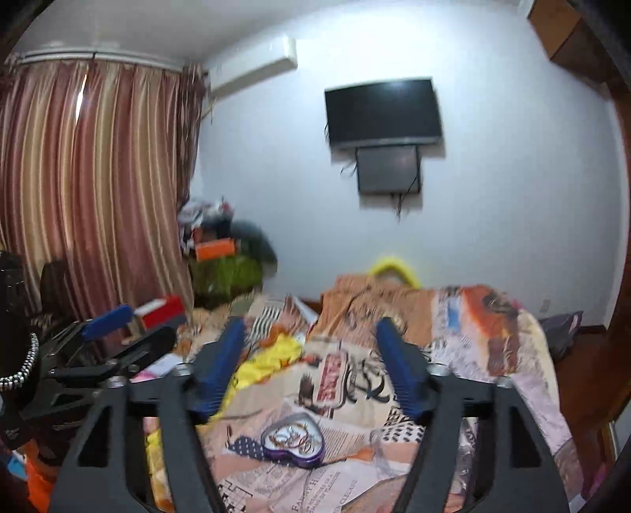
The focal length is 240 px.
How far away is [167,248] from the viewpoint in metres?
1.680

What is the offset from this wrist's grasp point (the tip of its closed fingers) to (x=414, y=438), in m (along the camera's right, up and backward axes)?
(0.159, -0.230, -0.139)

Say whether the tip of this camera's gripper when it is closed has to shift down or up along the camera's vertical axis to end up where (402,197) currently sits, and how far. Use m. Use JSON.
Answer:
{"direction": "up", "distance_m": 0.432}

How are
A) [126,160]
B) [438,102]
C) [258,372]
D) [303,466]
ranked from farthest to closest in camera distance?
[126,160]
[438,102]
[258,372]
[303,466]

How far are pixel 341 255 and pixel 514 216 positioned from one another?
1.239m

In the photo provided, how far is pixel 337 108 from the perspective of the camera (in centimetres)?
136.1

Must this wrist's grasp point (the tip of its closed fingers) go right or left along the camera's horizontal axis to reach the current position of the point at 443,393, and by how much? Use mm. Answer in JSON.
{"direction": "right", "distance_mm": 47}

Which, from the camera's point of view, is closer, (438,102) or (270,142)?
(438,102)

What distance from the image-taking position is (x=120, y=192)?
1355mm

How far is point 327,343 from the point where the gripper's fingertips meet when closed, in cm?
59.5

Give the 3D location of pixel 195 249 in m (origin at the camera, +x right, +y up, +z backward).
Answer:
(-0.778, 0.080, -1.573)

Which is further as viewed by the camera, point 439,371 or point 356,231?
point 356,231

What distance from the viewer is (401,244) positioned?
1492 millimetres

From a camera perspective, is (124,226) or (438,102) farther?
(124,226)

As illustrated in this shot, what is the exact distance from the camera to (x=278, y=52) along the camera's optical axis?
51.68 inches

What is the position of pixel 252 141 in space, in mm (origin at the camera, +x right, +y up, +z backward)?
(-451, 976, -1781)

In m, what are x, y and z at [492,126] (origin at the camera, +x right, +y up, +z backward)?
(1.140, 0.827, -1.001)

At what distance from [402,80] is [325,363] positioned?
157.6cm

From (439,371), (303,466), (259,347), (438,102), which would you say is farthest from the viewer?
(438,102)

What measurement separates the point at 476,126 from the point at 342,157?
942mm

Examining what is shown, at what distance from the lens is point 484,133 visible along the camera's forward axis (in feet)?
3.423

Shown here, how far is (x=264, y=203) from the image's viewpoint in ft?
6.137

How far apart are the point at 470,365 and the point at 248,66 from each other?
2.239 metres

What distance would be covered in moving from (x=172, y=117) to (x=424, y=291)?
2.306 meters

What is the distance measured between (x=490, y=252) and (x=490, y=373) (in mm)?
1153

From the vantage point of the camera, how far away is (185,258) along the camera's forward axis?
1740 millimetres

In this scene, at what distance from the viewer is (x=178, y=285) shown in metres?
1.733
